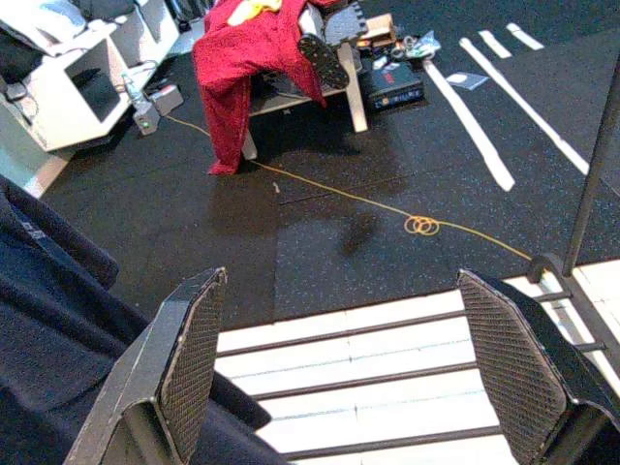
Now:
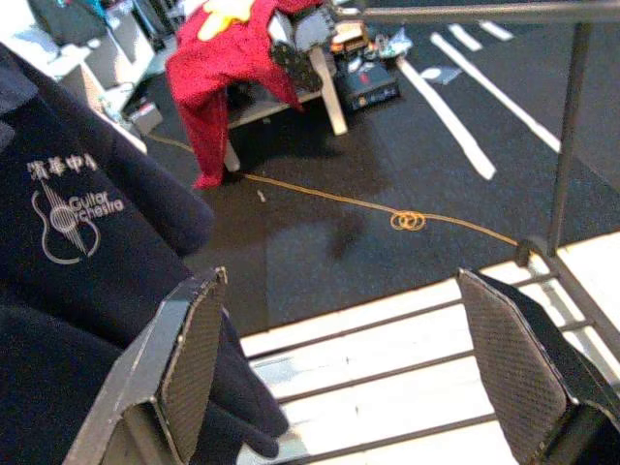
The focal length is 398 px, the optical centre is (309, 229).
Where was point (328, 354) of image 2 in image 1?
[332, 351]
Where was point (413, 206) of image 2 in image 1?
[428, 211]
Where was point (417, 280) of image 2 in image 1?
[426, 286]
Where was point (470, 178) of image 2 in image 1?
[488, 188]
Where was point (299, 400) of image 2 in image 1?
[300, 395]
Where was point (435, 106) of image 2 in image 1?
[458, 111]
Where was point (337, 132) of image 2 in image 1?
[357, 129]
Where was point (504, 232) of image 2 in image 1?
[518, 246]
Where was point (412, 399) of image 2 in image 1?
[412, 405]
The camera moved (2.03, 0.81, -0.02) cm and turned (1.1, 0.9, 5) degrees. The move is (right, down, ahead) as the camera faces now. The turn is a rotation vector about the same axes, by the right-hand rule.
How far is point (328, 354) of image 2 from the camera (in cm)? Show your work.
Same point in image 1: (332, 351)
Lens distortion: small
Corrected for the turn = (332, 351) rotated by (-1.1, -0.9, -5) degrees = (337, 357)
Shift in x = 337 - 328 = 9 px, too small to triangulate
Depth by eye: about 90.5 cm
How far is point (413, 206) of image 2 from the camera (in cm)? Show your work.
Same point in image 1: (428, 211)
Lens distortion: small
Corrected for the turn = (428, 211) rotated by (-1.1, -0.9, -5) degrees = (419, 209)
Shift in x = 419 - 413 = 6 px, too small to triangulate
Depth by eye: about 113.5 cm
